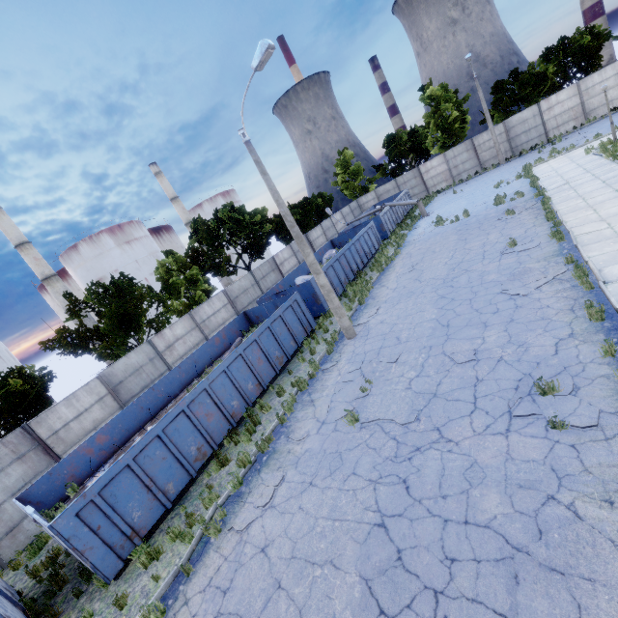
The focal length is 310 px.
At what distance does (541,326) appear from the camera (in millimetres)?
8094

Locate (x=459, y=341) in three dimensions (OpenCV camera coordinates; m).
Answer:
(4.52, 0.97, 9.30)

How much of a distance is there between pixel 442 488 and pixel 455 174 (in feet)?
122

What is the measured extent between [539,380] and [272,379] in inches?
367

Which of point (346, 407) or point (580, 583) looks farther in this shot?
point (346, 407)

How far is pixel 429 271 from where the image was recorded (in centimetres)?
1554

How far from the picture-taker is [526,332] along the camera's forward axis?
8.18 meters

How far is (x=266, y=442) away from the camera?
9281mm

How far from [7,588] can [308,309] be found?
13472 millimetres

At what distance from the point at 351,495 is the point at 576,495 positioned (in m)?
3.79

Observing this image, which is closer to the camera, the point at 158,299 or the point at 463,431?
the point at 463,431

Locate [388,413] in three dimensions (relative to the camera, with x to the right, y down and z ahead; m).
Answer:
(2.06, 2.71, 7.99)

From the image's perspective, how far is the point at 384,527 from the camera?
18.3 feet

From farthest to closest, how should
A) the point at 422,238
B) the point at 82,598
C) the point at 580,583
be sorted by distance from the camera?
the point at 422,238 > the point at 82,598 > the point at 580,583

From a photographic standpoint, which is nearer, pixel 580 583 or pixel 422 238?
pixel 580 583

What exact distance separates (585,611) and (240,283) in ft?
68.3

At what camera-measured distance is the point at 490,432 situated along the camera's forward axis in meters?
6.19

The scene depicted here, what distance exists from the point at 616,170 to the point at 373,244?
13.7 meters

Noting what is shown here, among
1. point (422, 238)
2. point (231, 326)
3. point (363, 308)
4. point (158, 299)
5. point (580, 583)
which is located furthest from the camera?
point (422, 238)

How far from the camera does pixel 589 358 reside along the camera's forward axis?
257 inches

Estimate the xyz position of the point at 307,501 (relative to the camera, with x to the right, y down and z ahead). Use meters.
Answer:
(-0.03, 4.31, 6.91)

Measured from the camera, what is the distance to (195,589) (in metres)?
6.37

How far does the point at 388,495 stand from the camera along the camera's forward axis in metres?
6.07
